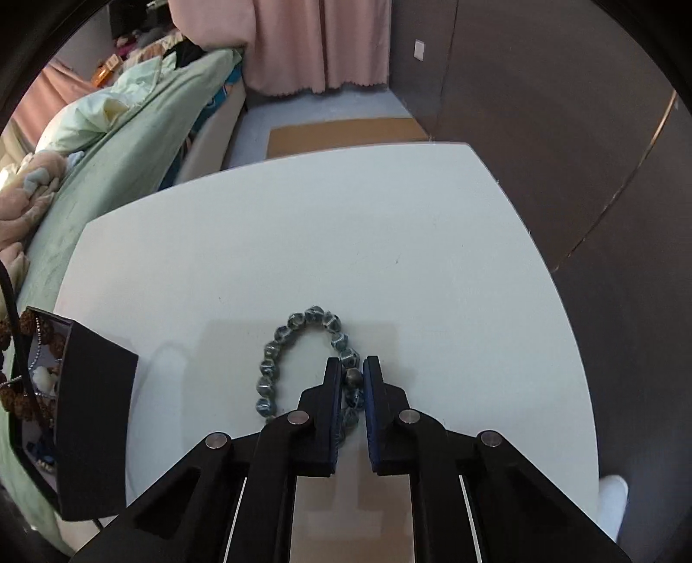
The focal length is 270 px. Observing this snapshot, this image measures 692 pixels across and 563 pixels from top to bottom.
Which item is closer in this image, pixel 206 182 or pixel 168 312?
pixel 168 312

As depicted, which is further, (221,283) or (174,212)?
(174,212)

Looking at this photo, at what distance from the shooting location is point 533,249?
151 millimetres

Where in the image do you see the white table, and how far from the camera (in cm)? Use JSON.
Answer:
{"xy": [302, 225], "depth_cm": 16.6}

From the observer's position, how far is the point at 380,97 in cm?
116.9

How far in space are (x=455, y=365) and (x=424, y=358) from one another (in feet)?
0.055

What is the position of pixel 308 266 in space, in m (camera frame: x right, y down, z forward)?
(-0.024, -0.018, 0.152)

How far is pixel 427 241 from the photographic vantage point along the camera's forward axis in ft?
0.514

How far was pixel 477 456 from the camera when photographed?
6.3 cm

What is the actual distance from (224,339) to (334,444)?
92 millimetres

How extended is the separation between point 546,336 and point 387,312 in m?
0.098

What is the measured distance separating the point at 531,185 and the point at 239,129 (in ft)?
4.179

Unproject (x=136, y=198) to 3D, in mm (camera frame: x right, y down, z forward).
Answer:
(-354, -164, 314)

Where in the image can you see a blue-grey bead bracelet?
[296, 324]

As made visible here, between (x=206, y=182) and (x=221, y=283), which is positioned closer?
(x=221, y=283)

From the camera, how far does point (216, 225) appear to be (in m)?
0.171

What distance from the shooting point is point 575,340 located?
12.1 centimetres

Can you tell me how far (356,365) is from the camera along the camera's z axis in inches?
4.93

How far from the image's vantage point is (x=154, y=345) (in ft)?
0.434
